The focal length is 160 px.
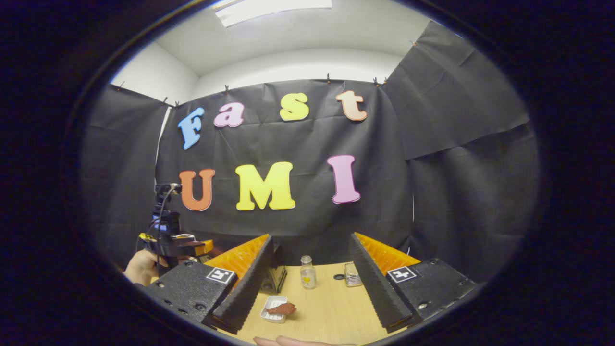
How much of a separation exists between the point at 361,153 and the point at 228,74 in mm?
1647

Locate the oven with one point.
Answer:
[276, 279]

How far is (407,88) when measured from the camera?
651 mm

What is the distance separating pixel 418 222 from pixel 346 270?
51.5 centimetres

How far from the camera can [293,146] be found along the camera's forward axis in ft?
2.90

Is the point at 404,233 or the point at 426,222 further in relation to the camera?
the point at 404,233

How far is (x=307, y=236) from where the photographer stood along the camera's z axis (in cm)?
80.5

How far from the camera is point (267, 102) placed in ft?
3.01

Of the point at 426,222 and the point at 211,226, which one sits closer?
the point at 426,222

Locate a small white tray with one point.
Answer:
[274,301]

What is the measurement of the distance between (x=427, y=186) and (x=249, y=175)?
3.269 feet

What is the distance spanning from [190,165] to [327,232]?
1.02 m

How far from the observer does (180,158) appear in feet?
2.63

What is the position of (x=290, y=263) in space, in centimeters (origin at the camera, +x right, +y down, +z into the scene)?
(-10.6, 58.5, 77.5)

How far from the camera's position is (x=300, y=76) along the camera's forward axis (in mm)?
976

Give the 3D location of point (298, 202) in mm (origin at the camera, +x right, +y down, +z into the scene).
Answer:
(-59, 160, 838)

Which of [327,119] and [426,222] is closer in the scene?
[426,222]

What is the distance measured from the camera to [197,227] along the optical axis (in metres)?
0.78

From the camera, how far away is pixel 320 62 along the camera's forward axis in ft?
3.68
